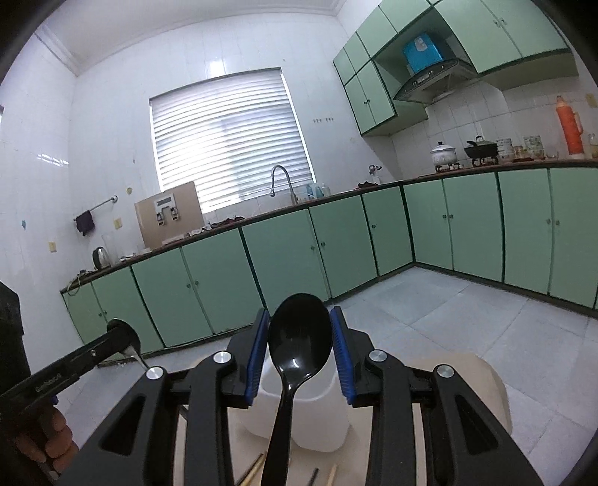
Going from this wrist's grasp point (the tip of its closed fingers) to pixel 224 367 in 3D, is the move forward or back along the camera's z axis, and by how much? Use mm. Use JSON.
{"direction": "back", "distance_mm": 56}

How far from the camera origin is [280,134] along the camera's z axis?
2040 mm

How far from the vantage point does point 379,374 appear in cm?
7.2

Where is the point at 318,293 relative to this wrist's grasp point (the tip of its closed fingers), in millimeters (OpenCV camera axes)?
(145, 255, 1565)

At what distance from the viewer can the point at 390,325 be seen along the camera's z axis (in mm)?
1233

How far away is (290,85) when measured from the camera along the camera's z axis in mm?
1977

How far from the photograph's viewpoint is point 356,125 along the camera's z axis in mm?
2218

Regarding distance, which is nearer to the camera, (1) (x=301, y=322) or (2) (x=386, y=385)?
(2) (x=386, y=385)

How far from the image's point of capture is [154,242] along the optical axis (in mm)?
1559

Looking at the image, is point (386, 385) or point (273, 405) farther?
point (273, 405)

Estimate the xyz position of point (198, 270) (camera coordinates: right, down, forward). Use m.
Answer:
(-0.690, 0.112, 1.477)

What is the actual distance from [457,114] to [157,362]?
126.31 inches

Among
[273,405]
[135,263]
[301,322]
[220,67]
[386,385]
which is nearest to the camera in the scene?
[386,385]

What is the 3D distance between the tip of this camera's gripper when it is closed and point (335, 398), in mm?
116

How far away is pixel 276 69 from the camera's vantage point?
191.2cm

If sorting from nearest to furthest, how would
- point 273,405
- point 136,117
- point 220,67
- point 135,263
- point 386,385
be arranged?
point 386,385 → point 273,405 → point 135,263 → point 136,117 → point 220,67

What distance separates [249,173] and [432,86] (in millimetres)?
1805

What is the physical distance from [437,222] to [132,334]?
186.2 centimetres

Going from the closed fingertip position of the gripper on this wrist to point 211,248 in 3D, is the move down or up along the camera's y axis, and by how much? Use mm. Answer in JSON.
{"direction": "up", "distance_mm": 75}

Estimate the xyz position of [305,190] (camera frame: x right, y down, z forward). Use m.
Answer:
(0.070, -0.612, 2.163)

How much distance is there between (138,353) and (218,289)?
1.454 m

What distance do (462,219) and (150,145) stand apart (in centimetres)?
272.2

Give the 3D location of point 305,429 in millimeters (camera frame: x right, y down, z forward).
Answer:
(7, 178, 184)

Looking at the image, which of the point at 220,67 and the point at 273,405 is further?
the point at 220,67

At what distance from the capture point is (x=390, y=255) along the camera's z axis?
1867mm

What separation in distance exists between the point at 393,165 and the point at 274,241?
1795mm

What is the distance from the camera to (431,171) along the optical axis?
1.973 m
